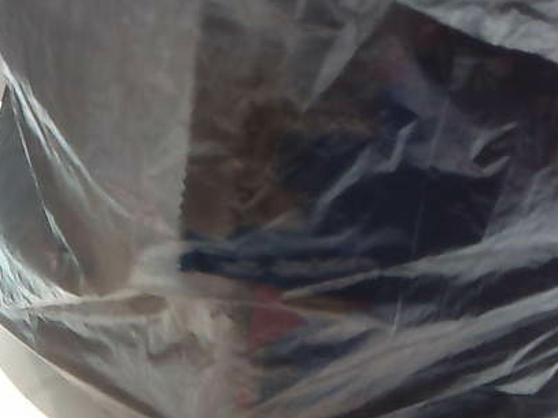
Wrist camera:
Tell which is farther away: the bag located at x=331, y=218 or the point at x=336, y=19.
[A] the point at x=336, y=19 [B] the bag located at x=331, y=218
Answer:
B
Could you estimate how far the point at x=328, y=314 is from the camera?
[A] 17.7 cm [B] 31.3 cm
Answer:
A
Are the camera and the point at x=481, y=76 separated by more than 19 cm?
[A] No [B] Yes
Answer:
A
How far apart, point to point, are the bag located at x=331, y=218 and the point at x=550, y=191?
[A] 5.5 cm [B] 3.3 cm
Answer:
A
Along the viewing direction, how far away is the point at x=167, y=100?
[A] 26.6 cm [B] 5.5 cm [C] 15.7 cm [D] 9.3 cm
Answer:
C
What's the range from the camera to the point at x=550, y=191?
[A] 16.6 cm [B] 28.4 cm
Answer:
A
